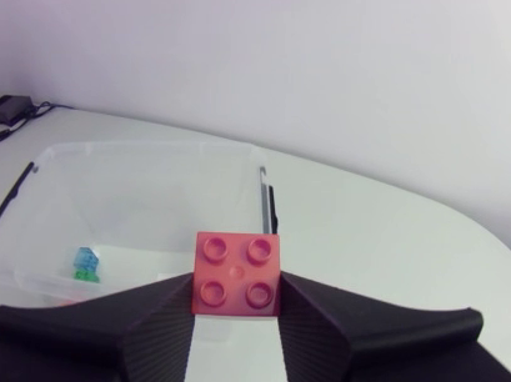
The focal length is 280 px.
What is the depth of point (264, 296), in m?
0.093
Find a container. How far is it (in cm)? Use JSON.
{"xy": [119, 199], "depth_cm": 36.3}
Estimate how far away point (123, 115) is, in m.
0.705
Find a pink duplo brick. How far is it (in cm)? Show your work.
Pixel: (235, 274)
Endpoints: (235, 315), (237, 234)
Size in pixels = sqrt((237 - 235)^2 + (315 - 234)^2) = 81 px
True size: about 2.8 cm
Distance from the camera = focal length * true size / size in pixels = 280 * 2.8 / 81 = 9.7 cm
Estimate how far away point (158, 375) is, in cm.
5.4
